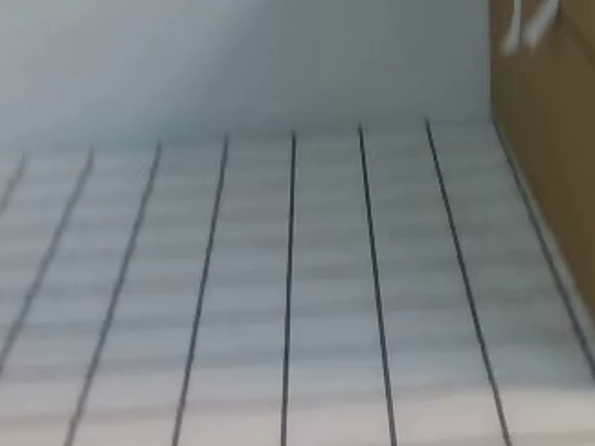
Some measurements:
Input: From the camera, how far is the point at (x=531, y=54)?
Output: 618 mm
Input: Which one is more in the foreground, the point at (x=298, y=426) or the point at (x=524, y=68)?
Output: the point at (x=298, y=426)
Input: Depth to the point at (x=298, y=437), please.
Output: 485 mm
